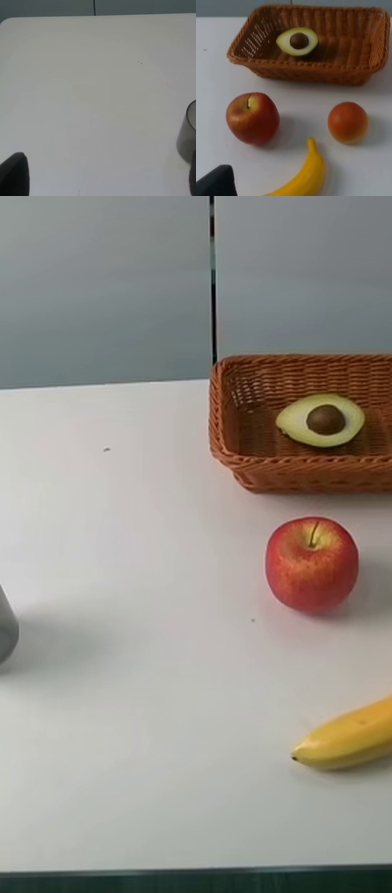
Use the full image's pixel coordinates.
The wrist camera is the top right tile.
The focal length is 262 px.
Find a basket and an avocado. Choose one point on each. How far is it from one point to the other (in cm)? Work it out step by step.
Basket: pixel (362, 51), depth ~ 56.7 cm
Avocado: pixel (298, 42), depth ~ 53.9 cm
Difference in the image plane ~ 13.6 cm
Depth difference = 56.7 - 53.9 = 2.8 cm
Distance = sqrt(difference in the image plane**2 + depth difference**2) = sqrt(13.6**2 + 2.8**2) = 13.9 cm
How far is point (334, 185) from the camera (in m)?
0.387
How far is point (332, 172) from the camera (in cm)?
40.1
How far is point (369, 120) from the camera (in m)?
0.458
